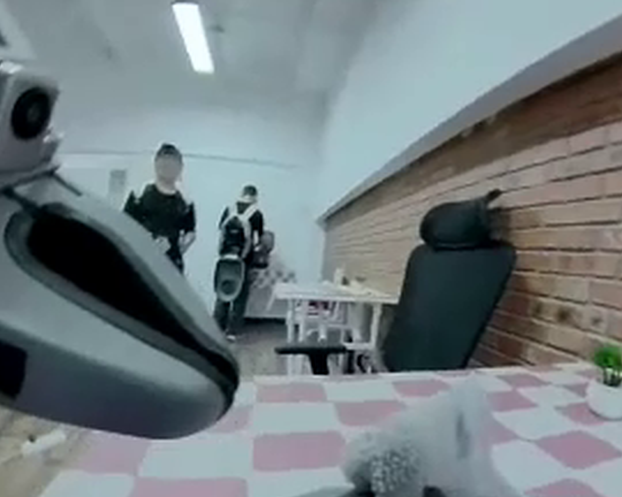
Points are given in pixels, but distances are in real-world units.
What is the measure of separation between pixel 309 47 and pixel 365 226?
2159 millimetres

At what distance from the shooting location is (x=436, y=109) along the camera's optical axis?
1199 mm

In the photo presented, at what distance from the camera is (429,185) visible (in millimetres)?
1497

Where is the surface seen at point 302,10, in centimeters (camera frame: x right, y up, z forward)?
(-15.9, 211.6, 296.5)

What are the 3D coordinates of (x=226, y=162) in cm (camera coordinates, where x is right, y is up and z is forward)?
(-104.7, 107.0, 447.1)

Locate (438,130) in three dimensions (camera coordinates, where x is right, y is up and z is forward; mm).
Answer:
(446, 449, 1217)

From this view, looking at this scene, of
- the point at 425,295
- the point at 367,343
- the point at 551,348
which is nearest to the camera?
the point at 551,348

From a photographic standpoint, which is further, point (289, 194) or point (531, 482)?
point (289, 194)

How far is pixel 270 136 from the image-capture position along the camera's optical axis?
451.6cm

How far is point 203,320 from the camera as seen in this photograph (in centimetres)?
13.2

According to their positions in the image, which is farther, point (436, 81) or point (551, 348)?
point (436, 81)

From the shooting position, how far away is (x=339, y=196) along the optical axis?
114.50 inches

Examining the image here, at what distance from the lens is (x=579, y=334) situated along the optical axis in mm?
585

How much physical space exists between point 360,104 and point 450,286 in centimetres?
197.9

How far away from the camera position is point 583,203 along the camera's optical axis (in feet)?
2.063

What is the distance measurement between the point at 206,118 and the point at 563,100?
14.273 feet

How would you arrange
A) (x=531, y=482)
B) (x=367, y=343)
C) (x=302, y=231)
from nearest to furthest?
(x=531, y=482) < (x=367, y=343) < (x=302, y=231)

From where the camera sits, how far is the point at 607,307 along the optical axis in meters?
0.526

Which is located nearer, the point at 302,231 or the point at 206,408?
the point at 206,408

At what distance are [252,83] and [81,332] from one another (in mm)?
4898

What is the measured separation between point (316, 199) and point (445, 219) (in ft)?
11.214

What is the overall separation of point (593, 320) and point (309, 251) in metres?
3.950

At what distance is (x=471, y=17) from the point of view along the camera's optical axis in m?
1.006
